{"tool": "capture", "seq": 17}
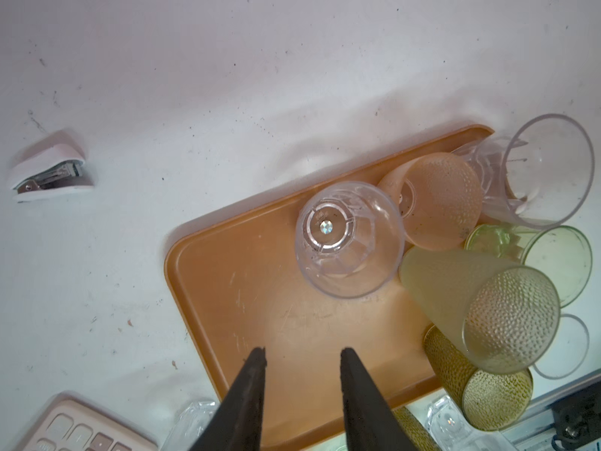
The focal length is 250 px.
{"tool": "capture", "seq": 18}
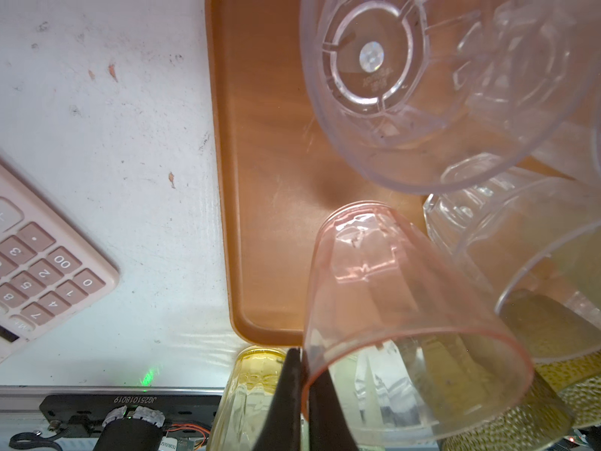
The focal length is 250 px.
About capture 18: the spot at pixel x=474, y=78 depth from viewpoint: 14.8 cm
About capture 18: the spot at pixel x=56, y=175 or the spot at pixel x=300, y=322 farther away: the spot at pixel x=300, y=322
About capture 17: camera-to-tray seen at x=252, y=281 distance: 27.4 cm
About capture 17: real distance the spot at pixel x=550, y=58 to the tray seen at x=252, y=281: 40.2 cm
